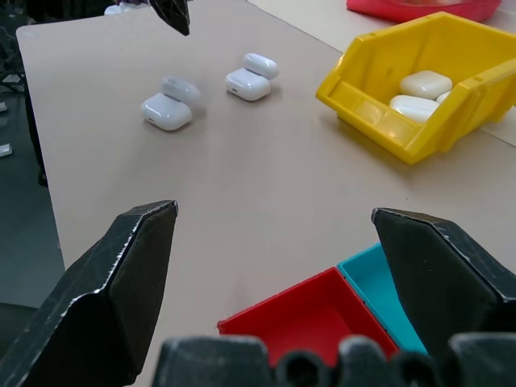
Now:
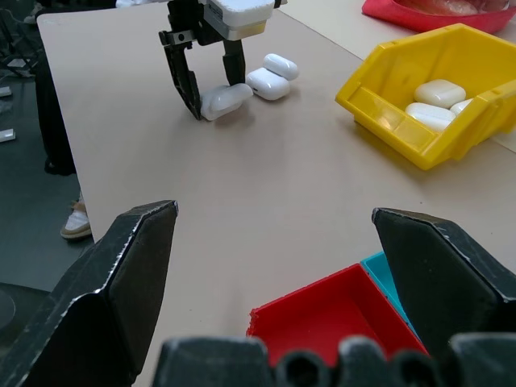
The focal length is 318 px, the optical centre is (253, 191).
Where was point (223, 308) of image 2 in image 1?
[197, 319]
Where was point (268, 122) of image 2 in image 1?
[248, 123]
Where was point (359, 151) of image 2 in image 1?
[343, 148]
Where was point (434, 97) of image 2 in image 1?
[420, 89]
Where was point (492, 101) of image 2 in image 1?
[474, 88]
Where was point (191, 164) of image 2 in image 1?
[168, 170]
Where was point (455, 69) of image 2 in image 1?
[440, 59]
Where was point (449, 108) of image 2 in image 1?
[435, 99]
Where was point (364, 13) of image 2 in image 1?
[348, 9]
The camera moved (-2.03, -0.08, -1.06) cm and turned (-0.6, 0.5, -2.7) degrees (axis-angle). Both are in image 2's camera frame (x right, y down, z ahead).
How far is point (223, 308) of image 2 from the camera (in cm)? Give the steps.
Same point in image 1: (197, 319)
Lens distortion: small
Without the rotation = (197, 319) rotated by (0.6, -0.5, 2.7) degrees = (188, 313)
Parallax in x = 188 − 223 = -35 px
Pixels from centre = 188 − 253 = -65 px
Depth = (focal length × move right − pixels from centre × move ahead) / parallax = (318 × (-2.03) − (-65) × (-1.06)) / (-35) = (-645.54 − 68.9) / (-35) = -714.44 / (-35) = 20.4 cm
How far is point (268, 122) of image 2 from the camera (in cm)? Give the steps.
Same point in image 1: (248, 123)
Lens distortion: small
Without the rotation = (248, 123) rotated by (0.6, -0.5, 2.7) degrees = (249, 119)
Parallax in x = 249 − 268 = -19 px
Pixels from centre = 249 − 253 = -4 px
Depth = (focal length × move right − pixels from centre × move ahead) / parallax = (318 × (-2.03) − (-4) × (-1.06)) / (-19) = (-645.54 − 4.24) / (-19) = -649.78 / (-19) = 34.2 cm
